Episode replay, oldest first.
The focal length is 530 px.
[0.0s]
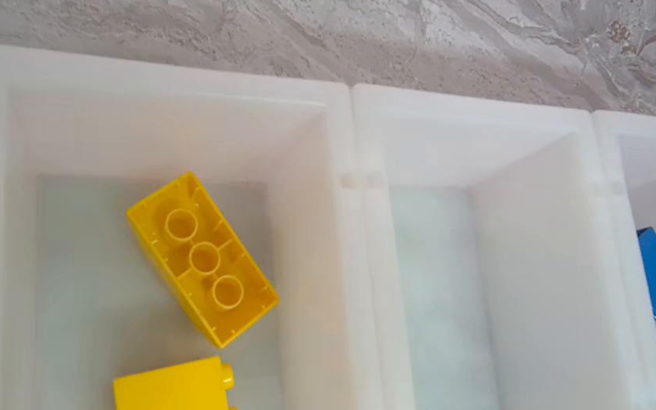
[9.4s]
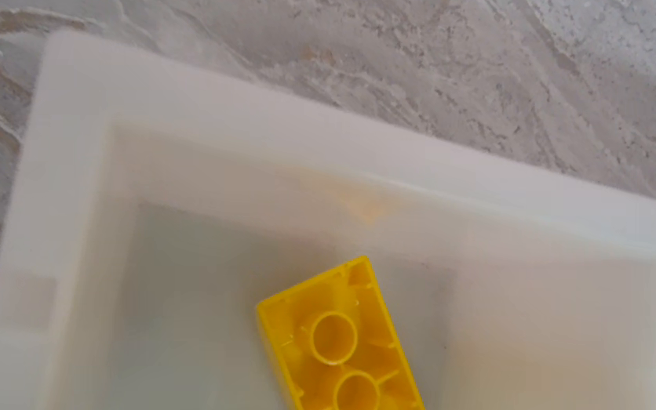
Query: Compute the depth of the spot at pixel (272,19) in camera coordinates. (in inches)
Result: 6.6 in
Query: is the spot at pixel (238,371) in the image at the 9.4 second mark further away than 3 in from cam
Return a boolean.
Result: true
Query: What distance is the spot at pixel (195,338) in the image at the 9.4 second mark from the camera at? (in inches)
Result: 5.8 in
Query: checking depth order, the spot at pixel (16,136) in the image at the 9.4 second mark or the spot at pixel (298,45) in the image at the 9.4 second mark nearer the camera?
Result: the spot at pixel (16,136) in the image at the 9.4 second mark
